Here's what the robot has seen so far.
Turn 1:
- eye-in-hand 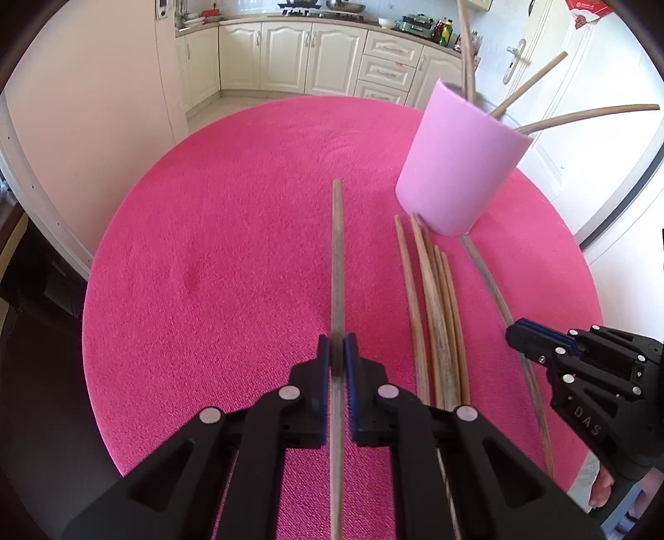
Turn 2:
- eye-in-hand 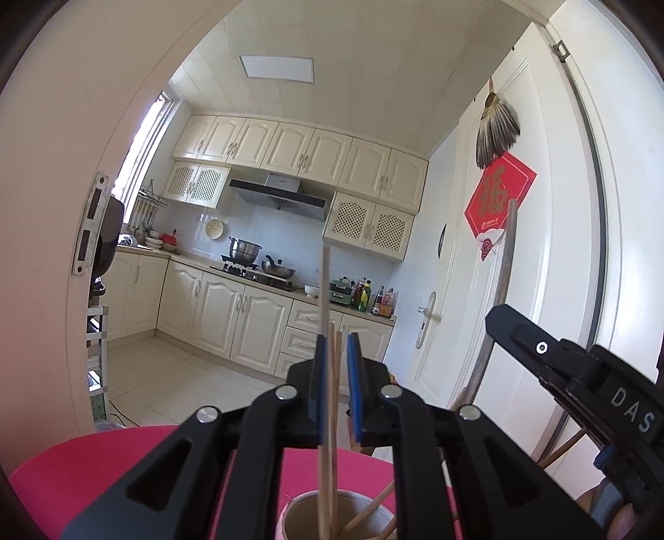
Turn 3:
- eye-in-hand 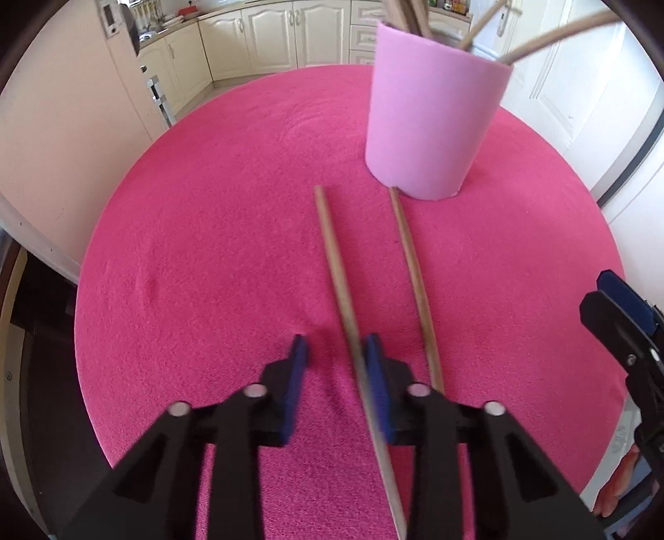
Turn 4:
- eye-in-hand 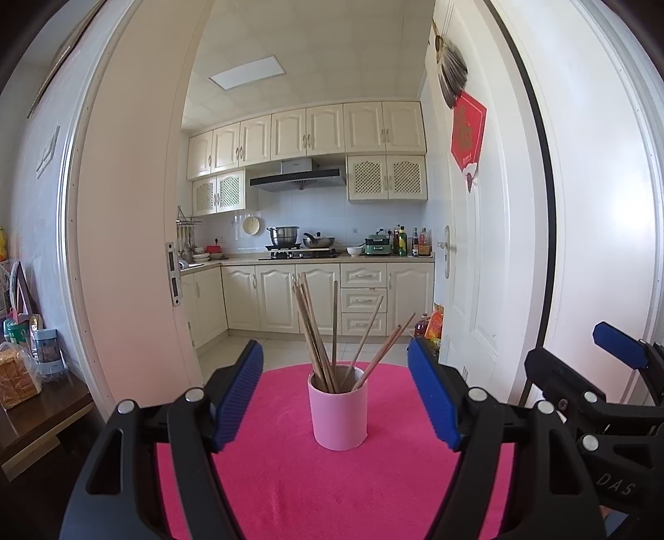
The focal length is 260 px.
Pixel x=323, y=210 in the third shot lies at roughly 15.8 centimeters from the camera.
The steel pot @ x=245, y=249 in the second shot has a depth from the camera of 220.7 centimeters.
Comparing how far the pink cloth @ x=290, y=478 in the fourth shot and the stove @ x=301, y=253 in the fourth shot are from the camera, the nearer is the pink cloth.
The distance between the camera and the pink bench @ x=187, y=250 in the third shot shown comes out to 15.0 centimeters.
